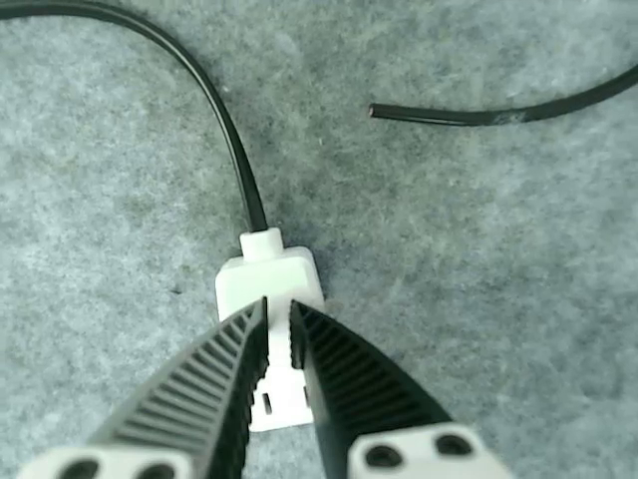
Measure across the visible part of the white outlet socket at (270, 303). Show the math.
Physical span ≈ 5.5 cm
Opposite edges: (257, 231), (293, 425)
Span in the image = √((293 - 257)² + (425 - 231)²) = 197 px
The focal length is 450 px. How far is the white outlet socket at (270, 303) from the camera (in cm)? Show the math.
Distance = focal length · physical span / span in the image = 450 · 5.5 / 197 = 12.6 cm
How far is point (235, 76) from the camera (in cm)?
11.5
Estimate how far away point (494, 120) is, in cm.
11.6
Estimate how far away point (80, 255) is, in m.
0.127
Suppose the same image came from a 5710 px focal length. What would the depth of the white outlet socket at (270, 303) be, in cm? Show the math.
Distance = focal length · physical span / span in the image = 5710 · 5.5 / 197 = 159.4 cm
